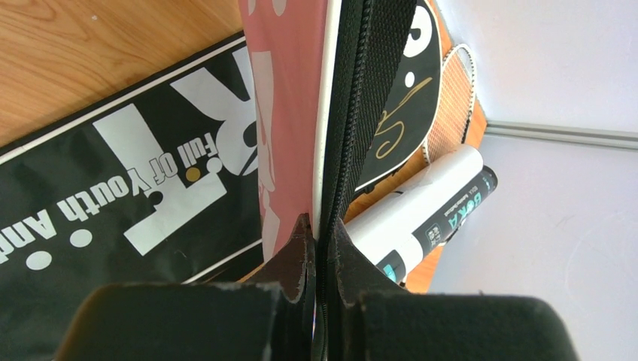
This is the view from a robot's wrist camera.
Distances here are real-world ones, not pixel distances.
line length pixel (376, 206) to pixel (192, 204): 10.2 inches
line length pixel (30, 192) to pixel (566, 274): 33.0 inches
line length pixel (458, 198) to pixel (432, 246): 4.1 inches
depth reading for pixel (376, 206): 17.8 inches
